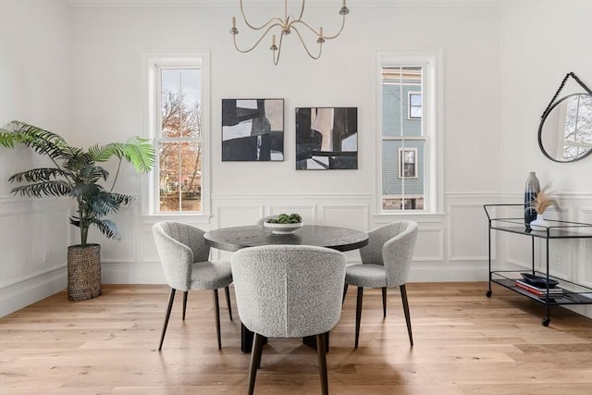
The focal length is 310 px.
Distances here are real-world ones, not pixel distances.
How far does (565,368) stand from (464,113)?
8.77ft

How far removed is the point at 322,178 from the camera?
359 centimetres

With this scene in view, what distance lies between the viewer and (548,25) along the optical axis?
9.77 feet

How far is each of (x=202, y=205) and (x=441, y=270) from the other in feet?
9.44

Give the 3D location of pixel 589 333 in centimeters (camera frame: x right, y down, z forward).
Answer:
(219, 101, 232)

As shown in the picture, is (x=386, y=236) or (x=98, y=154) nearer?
(x=386, y=236)

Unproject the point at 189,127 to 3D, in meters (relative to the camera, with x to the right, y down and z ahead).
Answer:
(-1.28, -0.84, 3.73)

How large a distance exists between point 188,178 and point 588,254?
3.96 m

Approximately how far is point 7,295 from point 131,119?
2042mm

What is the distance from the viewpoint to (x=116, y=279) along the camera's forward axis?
3.54 m

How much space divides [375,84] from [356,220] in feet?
5.19

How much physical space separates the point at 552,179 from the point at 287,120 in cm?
270

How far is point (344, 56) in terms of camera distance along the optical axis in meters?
3.58

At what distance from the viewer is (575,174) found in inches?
107

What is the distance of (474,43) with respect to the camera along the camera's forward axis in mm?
3607

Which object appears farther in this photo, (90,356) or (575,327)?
(575,327)

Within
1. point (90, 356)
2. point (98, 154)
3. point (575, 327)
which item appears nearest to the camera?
point (90, 356)

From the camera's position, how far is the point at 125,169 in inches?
140

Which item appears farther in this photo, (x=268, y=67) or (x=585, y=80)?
(x=268, y=67)

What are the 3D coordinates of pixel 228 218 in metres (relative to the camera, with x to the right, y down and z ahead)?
(-0.78, 0.24, 3.57)

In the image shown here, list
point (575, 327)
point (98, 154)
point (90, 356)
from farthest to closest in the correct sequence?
point (98, 154)
point (575, 327)
point (90, 356)

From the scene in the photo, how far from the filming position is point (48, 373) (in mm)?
1846

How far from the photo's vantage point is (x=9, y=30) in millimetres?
2805
